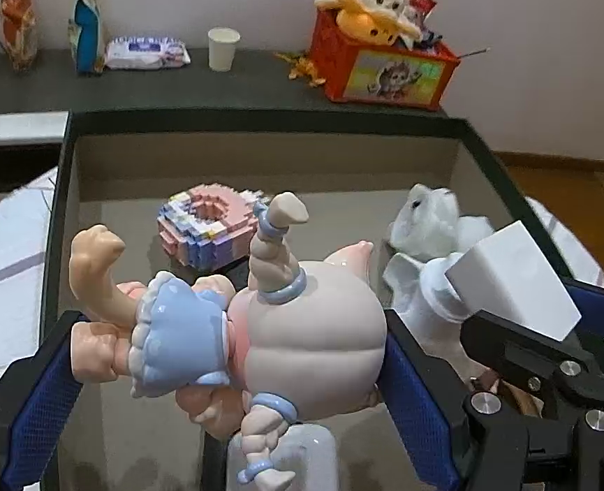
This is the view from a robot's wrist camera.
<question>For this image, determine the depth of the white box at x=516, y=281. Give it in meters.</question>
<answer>About 0.143 metres.</answer>
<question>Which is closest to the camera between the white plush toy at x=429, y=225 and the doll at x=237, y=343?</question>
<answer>The doll, I think.</answer>
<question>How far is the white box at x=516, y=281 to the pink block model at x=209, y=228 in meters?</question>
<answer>0.145 metres or so.</answer>
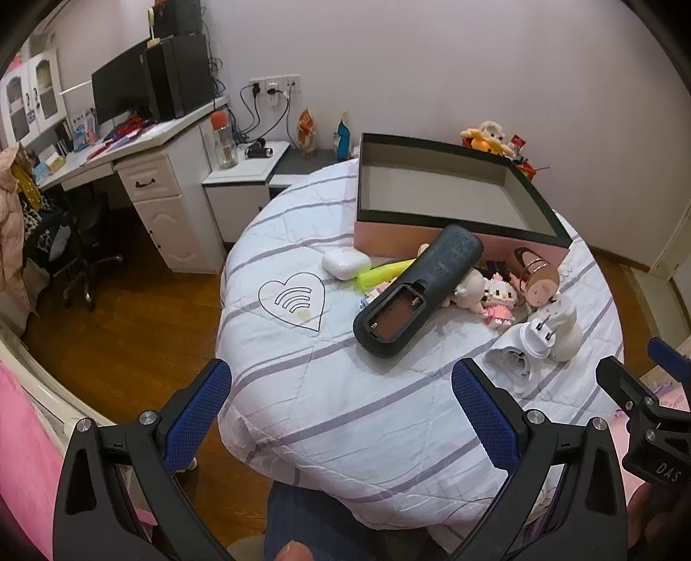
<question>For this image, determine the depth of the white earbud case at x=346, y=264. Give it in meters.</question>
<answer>About 0.260 metres.</answer>
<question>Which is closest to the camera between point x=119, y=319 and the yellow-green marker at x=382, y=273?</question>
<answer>The yellow-green marker at x=382, y=273, I think.</answer>
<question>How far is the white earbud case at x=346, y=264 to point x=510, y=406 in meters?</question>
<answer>0.207 metres or so.</answer>
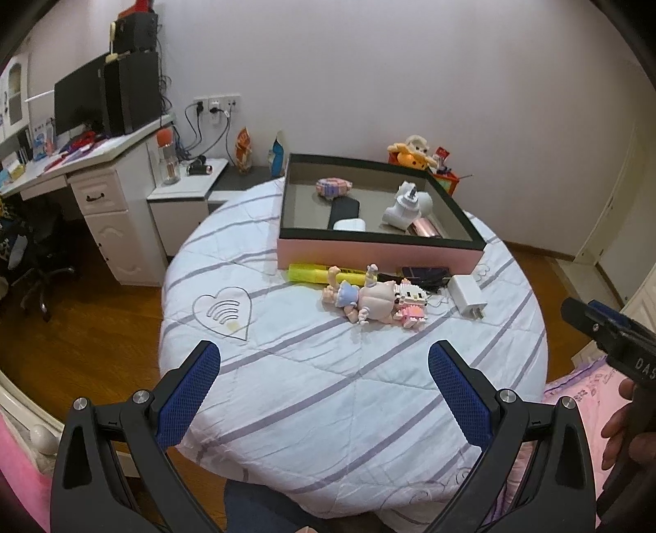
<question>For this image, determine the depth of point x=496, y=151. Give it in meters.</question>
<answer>About 1.153 metres.</answer>
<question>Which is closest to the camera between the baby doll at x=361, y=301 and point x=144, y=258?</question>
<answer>The baby doll at x=361, y=301, I think.</answer>
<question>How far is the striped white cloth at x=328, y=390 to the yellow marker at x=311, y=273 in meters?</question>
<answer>0.130 metres or so.</answer>
